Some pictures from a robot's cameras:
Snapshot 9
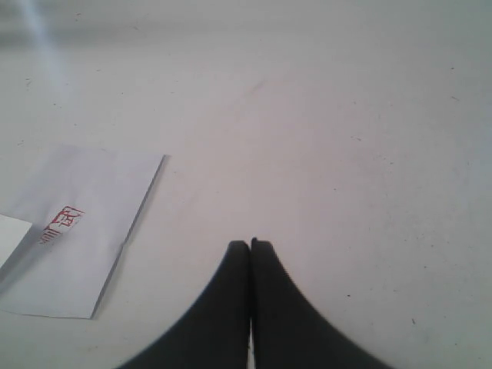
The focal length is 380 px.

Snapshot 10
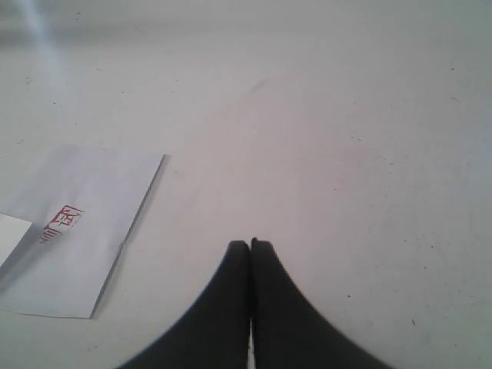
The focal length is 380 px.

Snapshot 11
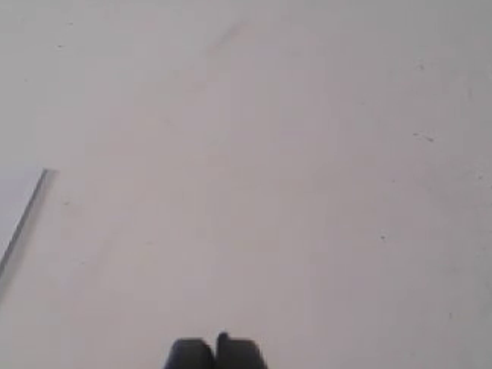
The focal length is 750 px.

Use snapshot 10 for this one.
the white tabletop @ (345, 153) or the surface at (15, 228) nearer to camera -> The surface at (15, 228).
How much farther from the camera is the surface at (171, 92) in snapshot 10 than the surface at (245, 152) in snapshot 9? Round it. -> 3 inches.
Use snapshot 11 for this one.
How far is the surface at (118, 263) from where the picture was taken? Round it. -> 11 inches.
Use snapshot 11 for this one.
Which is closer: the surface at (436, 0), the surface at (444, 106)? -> The surface at (444, 106).
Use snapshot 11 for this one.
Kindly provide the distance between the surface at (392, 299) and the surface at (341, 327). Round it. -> 1 inch.
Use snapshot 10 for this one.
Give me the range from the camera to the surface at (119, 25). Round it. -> 21 inches.
